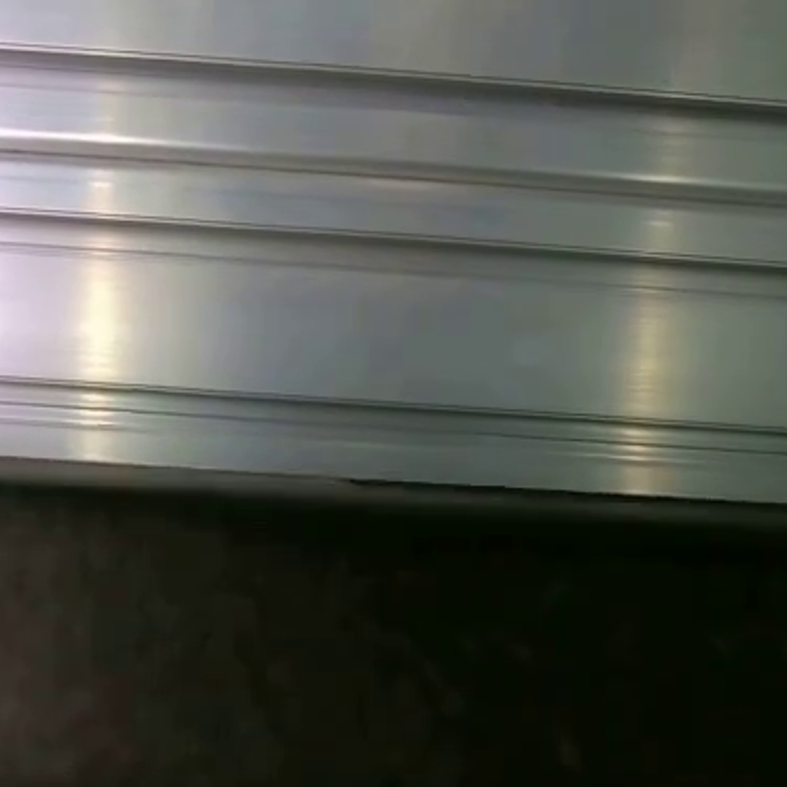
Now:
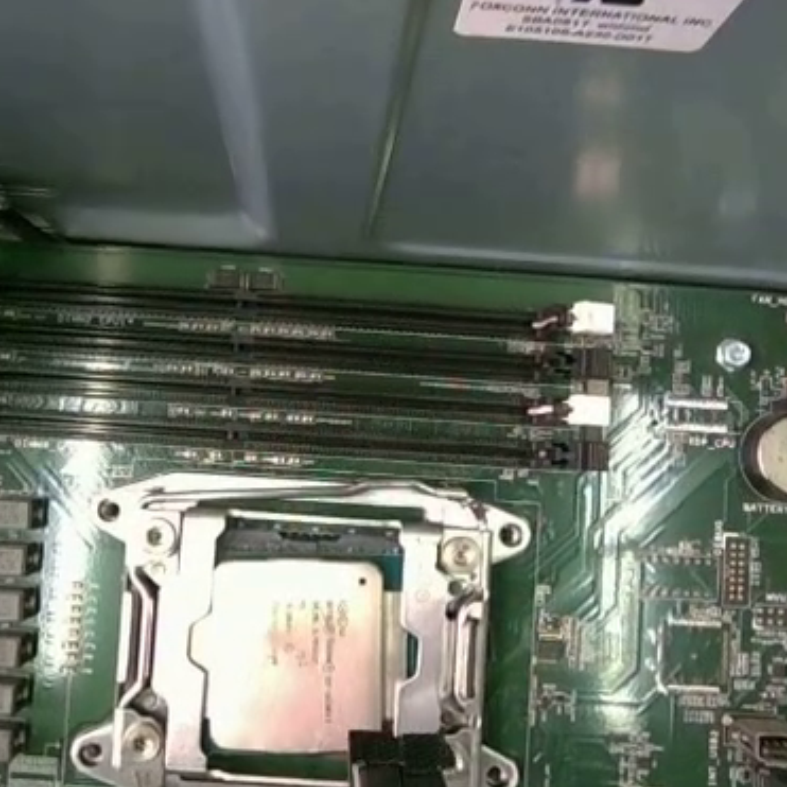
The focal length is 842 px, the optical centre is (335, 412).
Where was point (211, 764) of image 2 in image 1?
out of view
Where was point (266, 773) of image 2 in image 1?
out of view
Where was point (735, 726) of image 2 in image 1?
out of view
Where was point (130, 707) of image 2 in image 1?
out of view
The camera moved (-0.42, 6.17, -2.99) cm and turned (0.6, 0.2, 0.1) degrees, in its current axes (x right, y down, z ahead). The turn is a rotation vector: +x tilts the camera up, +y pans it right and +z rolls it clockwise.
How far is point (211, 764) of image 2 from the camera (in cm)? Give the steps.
Match in image 1: out of view, so can't triangulate
Estimated depth: about 18.9 cm
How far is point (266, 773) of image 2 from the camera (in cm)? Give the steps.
Match in image 1: out of view, so can't triangulate
Estimated depth: about 19.0 cm
